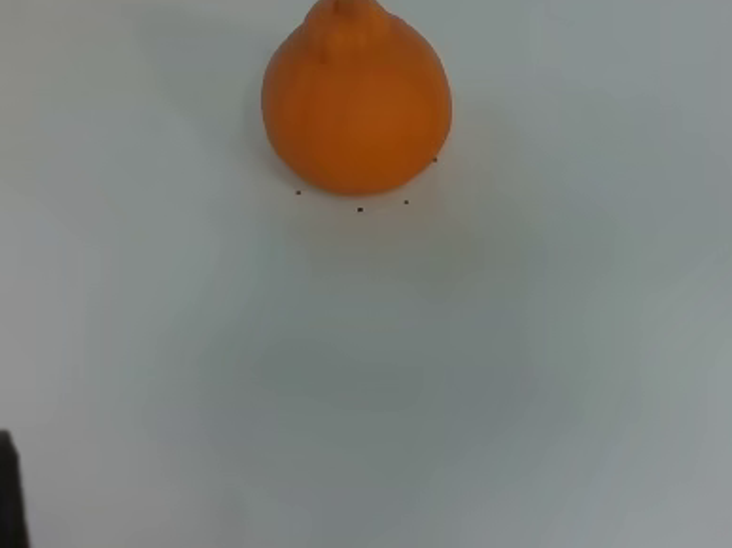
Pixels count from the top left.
distance gripper fingertips→the orange at pixel [354, 101]?
(1) 498 mm (2) 309 mm
2
